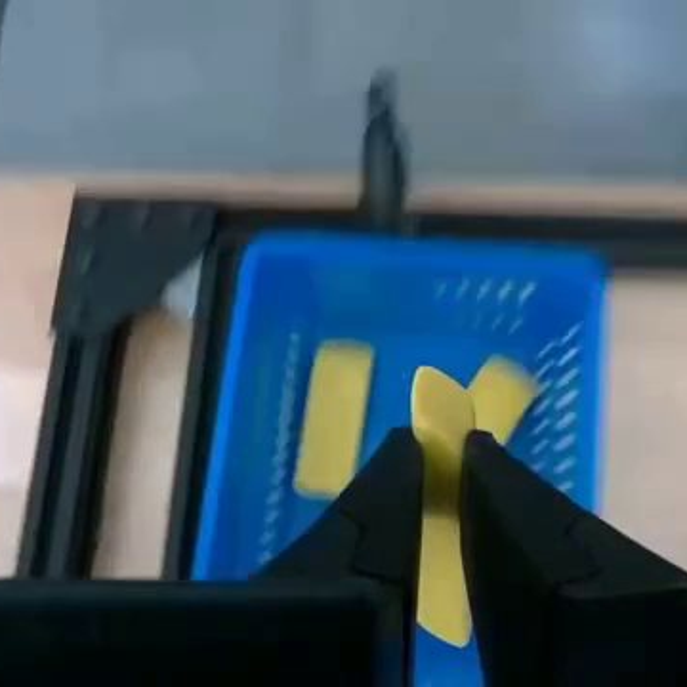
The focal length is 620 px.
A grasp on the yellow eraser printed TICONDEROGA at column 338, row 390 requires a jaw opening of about 0.02 m.
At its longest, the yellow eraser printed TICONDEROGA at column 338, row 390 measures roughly 0.06 m.
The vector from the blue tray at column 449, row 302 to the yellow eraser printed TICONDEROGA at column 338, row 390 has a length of 0.05 m.
